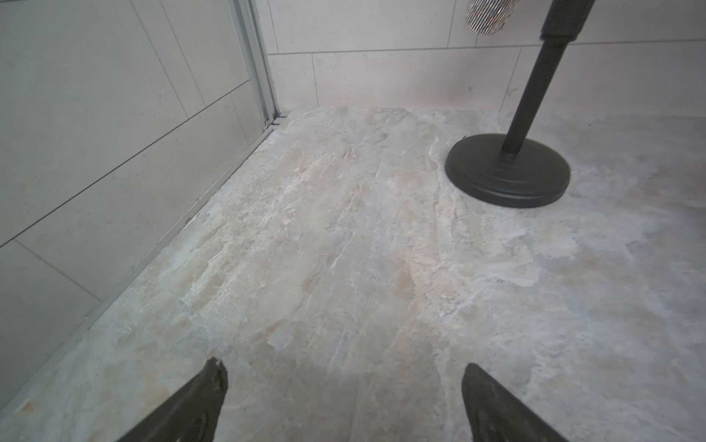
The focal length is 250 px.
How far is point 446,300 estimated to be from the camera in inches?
6.83

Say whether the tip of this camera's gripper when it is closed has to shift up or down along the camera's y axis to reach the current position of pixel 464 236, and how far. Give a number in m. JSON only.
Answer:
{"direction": "up", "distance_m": 0.044}

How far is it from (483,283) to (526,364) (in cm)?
5.2

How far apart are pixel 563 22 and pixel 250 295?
298mm

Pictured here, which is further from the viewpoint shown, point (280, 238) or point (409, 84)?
point (409, 84)

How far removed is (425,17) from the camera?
0.34 metres

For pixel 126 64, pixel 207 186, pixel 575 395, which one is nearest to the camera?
pixel 575 395

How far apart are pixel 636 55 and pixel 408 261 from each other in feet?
1.35

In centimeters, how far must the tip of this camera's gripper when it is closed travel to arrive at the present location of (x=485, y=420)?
4.8

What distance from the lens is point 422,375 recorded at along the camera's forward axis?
144 millimetres

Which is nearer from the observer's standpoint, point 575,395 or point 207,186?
point 575,395

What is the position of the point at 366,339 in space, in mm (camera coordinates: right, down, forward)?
(14, 67, 160)

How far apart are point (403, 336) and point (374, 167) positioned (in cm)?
18.6

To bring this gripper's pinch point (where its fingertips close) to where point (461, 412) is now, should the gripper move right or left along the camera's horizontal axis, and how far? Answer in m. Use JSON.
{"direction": "right", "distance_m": 0.062}

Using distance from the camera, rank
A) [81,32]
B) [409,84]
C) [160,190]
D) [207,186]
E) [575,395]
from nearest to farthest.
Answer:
1. [575,395]
2. [81,32]
3. [160,190]
4. [207,186]
5. [409,84]

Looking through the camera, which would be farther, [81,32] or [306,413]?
[81,32]

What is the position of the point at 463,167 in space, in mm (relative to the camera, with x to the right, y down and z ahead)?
(122, -59, 255)

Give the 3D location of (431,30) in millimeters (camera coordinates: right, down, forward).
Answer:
(122, -262, 350)

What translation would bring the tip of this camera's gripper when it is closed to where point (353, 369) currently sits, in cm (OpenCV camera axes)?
(0.5, 2.9, 5.3)

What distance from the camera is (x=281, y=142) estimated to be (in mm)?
349

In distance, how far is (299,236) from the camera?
8.88 inches

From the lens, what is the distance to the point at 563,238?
0.20 meters

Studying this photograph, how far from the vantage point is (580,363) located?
0.465 feet

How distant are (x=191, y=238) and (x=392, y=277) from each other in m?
0.19

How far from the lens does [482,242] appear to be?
20.5 centimetres

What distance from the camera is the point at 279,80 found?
1.446 ft

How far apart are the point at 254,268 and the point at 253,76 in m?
0.34
